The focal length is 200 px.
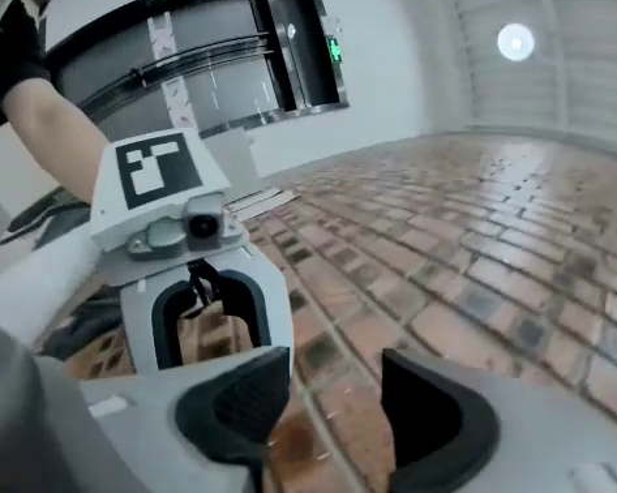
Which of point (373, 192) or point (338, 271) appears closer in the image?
point (338, 271)

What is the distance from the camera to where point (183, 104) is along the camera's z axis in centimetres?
167.1

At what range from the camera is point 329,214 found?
549 mm

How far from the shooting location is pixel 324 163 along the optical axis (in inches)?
64.64

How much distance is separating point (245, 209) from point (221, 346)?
29.14 inches

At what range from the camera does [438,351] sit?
0.157 m

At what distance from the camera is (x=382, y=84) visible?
2.163 metres

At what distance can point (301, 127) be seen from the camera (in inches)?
82.82

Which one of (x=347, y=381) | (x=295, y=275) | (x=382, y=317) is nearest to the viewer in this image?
(x=347, y=381)

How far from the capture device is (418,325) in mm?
191

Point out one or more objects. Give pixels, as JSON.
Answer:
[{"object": "cloth", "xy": [28, 279]}]

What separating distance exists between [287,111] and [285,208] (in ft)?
6.178

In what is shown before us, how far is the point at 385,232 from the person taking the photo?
1.242ft

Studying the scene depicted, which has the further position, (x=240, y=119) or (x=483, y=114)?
(x=483, y=114)

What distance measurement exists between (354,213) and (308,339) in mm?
371

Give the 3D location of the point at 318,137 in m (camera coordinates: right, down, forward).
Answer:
(0.100, -1.306, 2.196)

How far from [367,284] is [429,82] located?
3.862 metres

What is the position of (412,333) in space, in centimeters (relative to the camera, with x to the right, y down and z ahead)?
(11.3, 9.6, 18.6)
